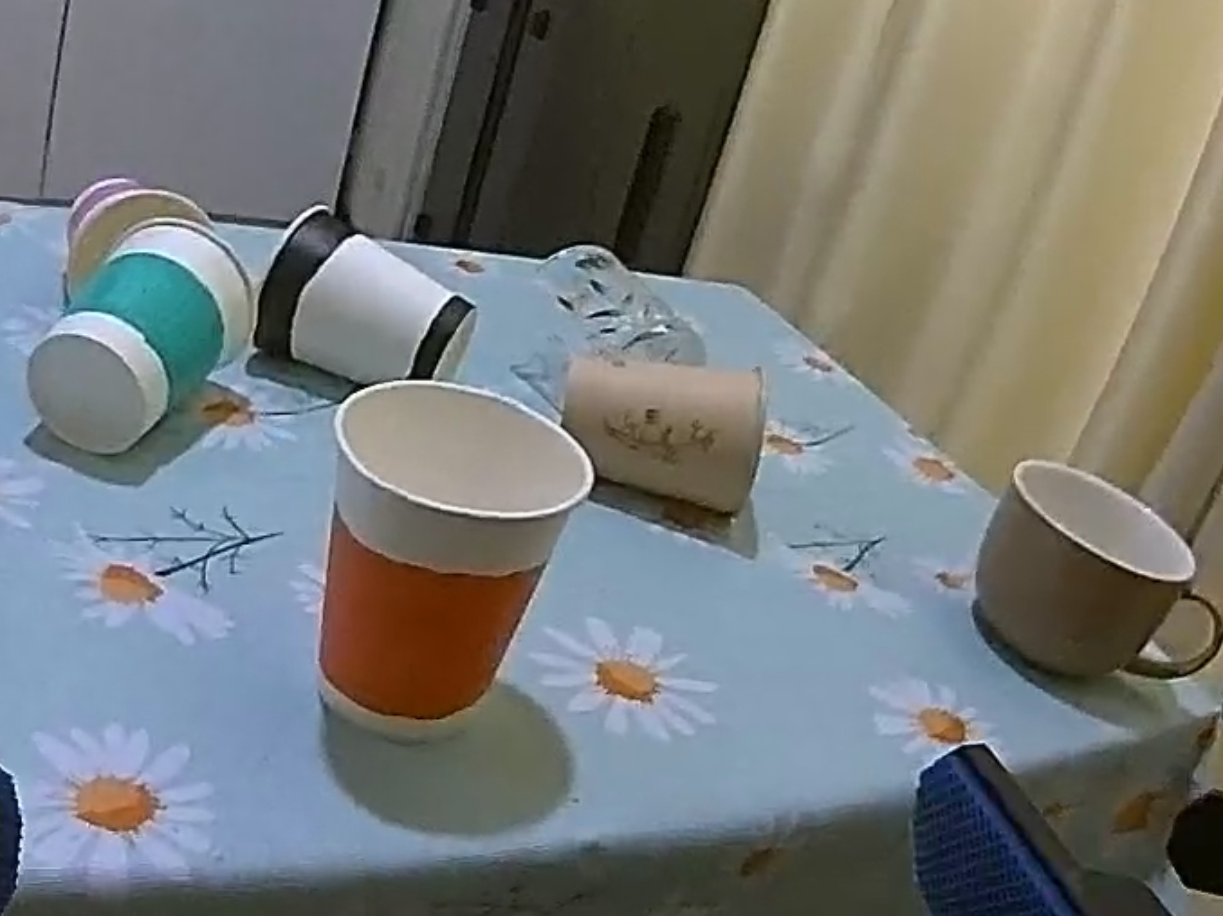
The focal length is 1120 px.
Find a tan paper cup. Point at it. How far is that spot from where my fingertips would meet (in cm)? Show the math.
Where the fingertips would meet: at (470, 743), depth ≈ 13.1 cm
Tan paper cup: at (670, 422), depth ≈ 48.3 cm
Forward = object depth − fingertip depth = 48.3 − 13.1 = 35.2 cm
Right of the fingertips ≈ 8.6 cm
Down from the fingertips ≈ -4.8 cm
Total distance = √(forward² + right² + down²) = √(35.2² + 8.6² + (-4.8)²) = 36.6 cm
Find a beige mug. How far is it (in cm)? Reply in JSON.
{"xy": [1090, 565], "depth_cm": 42.1}
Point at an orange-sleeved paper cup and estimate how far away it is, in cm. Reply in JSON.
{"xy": [446, 570], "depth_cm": 29.5}
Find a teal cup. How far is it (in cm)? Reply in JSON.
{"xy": [137, 348], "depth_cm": 41.0}
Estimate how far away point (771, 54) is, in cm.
140.8
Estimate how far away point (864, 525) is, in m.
0.545
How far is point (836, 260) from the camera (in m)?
1.385
